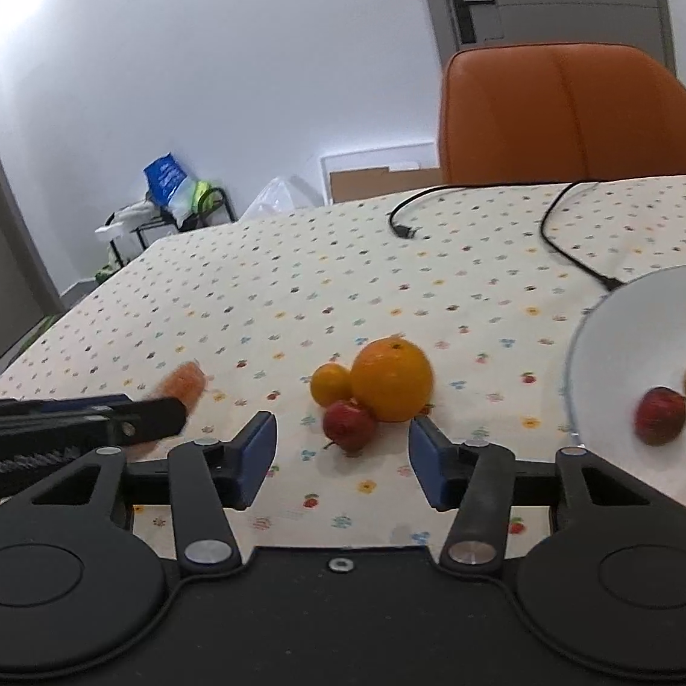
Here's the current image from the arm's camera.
If I'm facing the camera, should I look to my right or left of the small red fruit at column 661, row 410 to find the orange at column 390, row 369?
A) left
B) right
B) right
To push the orange at column 390, row 369 away from the small red fruit at column 661, row 410, which side of the orange at column 390, row 369 does my hand go on, right or left, from the camera's view?
A) left
B) right
B) right
